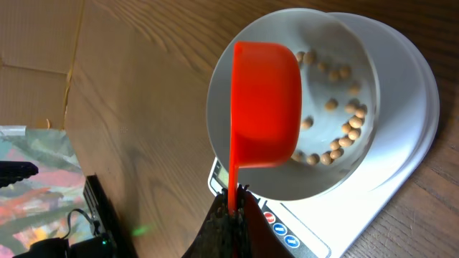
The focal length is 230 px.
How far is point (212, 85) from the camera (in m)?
0.184
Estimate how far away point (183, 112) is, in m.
0.347
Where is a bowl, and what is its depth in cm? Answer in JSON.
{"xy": [303, 29], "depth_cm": 14.6}
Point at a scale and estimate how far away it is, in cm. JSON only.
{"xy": [318, 223], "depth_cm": 18.8}
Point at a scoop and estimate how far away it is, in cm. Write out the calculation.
Position in the image: (267, 78)
Edges: (231, 127), (299, 130)
Size in pixels = sqrt((299 - 231)**2 + (130 - 127)**2) = 68 px
Real size ~ 2.8 cm
Distance = focal length * real size / size in pixels = 230 * 2.8 / 68 = 9.5 cm
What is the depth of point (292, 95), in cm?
9.4
